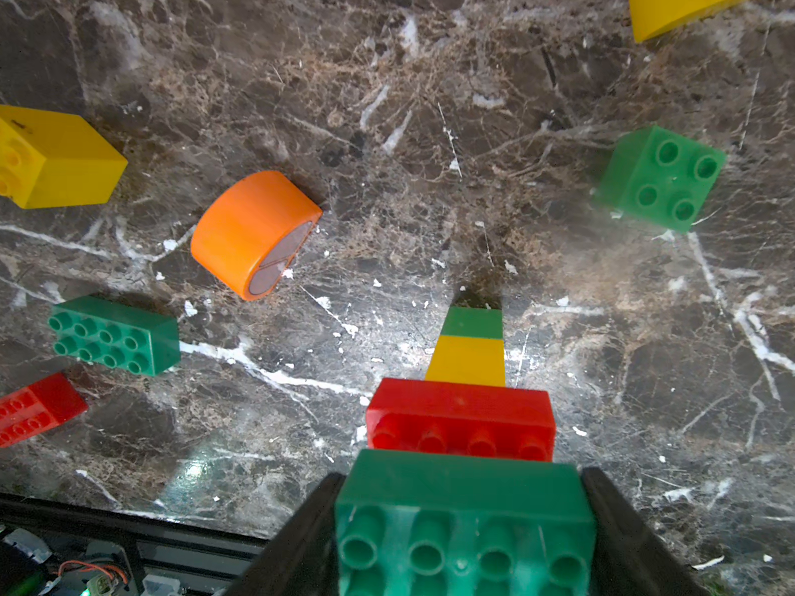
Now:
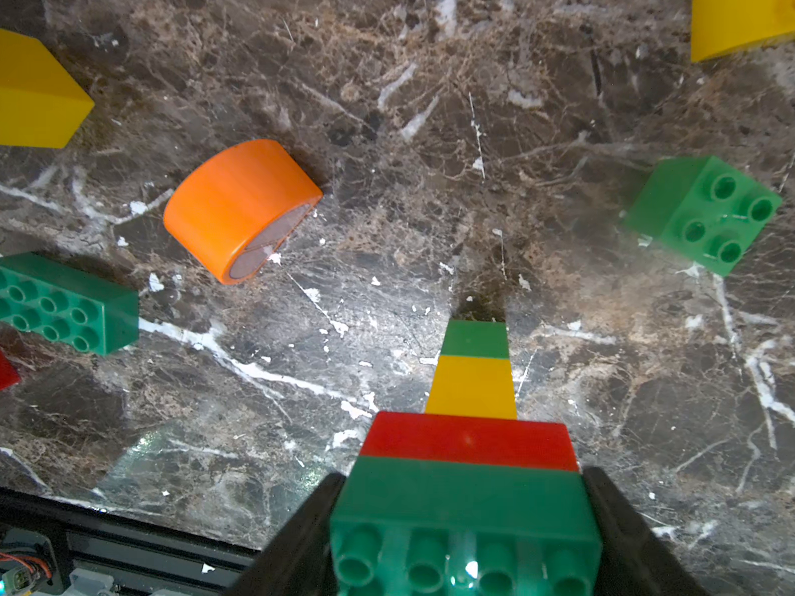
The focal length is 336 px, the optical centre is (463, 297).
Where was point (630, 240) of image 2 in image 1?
[603, 214]
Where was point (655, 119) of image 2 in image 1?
[610, 100]
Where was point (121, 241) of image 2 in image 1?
[159, 275]
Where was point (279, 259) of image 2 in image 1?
[291, 274]
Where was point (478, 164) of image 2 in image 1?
[454, 165]
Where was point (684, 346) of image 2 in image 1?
[670, 308]
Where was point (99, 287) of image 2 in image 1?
[144, 317]
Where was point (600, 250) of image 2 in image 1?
[576, 227]
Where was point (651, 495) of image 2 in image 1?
[661, 458]
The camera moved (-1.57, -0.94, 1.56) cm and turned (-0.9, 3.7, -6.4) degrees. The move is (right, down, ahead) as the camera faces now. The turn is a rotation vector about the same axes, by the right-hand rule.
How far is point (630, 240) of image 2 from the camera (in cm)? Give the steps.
Match in image 1: (603, 214)
Lens distortion: small
Corrected for the turn = (603, 214) rotated by (0.9, -3.7, 6.4) degrees = (587, 225)
Disparity in x = 587 - 630 = -43 px
Pixels from centre = 587 - 463 = 124 px
Depth = (focal length * move right - pixels from centre * move ahead) / disparity = (336 * (-1.57) - 124 * 1.56) / (-43) = (-527.52 - 193.44) / (-43) = -720.96 / (-43) = 16.8 cm
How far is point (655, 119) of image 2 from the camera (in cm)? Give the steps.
Match in image 1: (610, 100)
Lens distortion: small, but non-square pixels can throw off triangulation
Depth: about 15.0 cm
